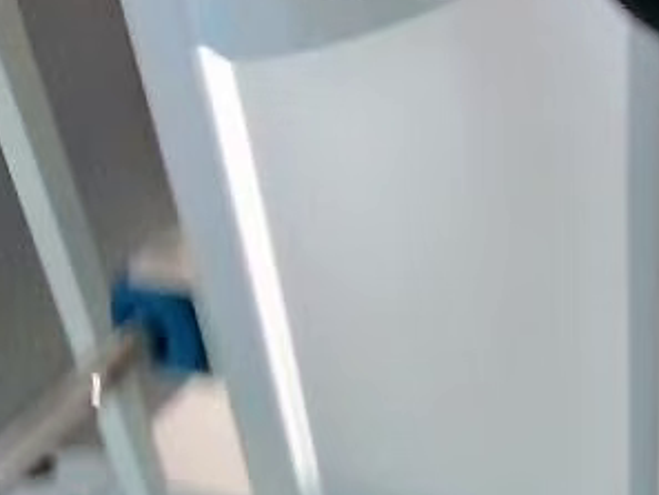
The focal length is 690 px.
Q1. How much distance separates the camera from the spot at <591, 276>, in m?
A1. The camera is 0.173 metres from the spot at <591, 276>.

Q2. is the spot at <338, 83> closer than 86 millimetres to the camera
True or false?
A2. False.

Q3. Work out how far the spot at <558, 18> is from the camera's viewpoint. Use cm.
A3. Close to 15.3 centimetres.

